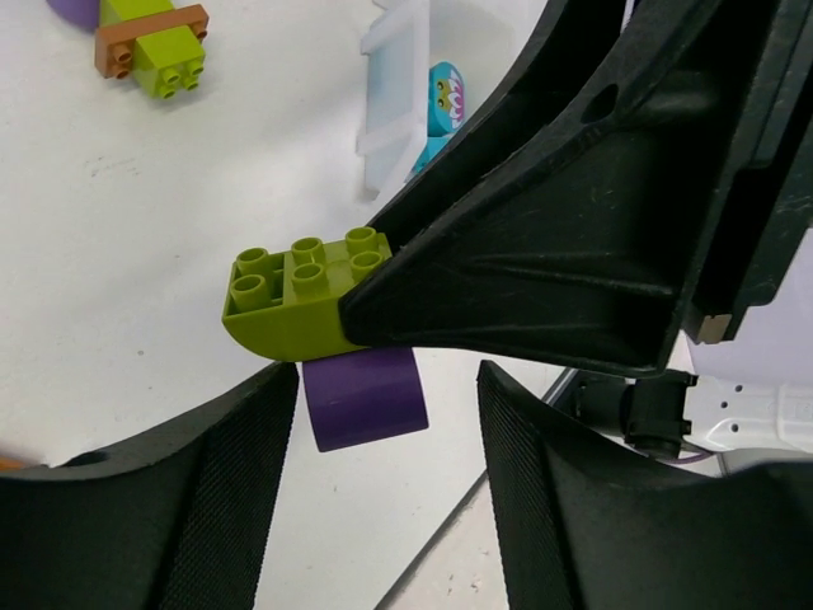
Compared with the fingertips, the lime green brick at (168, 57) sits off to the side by 12.6 centimeters to the left.
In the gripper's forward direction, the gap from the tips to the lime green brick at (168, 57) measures 19.4 centimeters.
